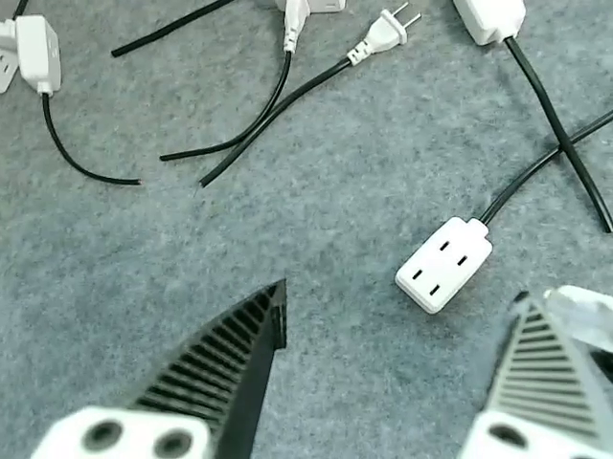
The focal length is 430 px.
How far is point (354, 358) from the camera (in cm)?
24.6
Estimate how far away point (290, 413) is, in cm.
24.6
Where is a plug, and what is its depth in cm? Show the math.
Position in the image: (454, 252)
Endpoints: (412, 298), (481, 223)
Size in the image = √((481 − 412)² + (298 − 223)²) = 102 px
Physical size ≈ 5.6 cm
Distance from the camera = focal length × physical size / size in the image = 430 × 5.6 / 102 = 23.6 cm
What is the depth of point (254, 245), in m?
0.273
